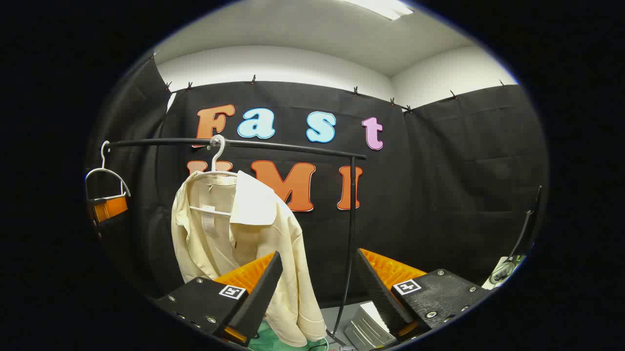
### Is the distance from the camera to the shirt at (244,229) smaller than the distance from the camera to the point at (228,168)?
yes

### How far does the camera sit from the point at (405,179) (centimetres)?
118.7cm

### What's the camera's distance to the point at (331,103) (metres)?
1.051m

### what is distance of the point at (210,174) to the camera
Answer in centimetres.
30.6cm

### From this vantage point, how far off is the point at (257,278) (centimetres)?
9.1cm

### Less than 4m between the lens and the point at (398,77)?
yes

